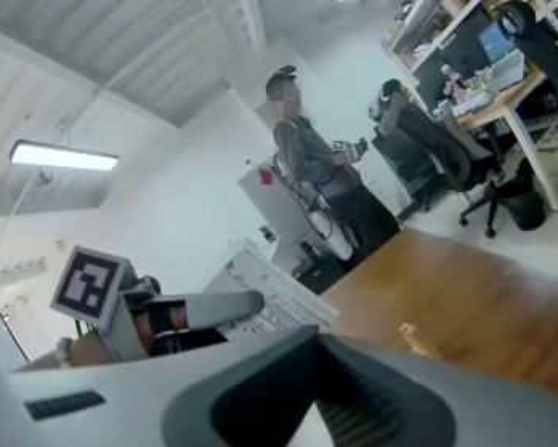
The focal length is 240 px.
Of the point at (156, 276) and the card at (279, 295), the one farther from the camera is the point at (156, 276).
In camera coordinates, the point at (493, 88) has a depth of 1.1 m.
The nearer to the camera, of the point at (400, 74) and the holder at (416, 342), is the holder at (416, 342).
The estimated depth of the point at (262, 175) from the camera is 2.3 m.
Between the point at (443, 125) and the point at (209, 266), the more distant from the lens is the point at (209, 266).
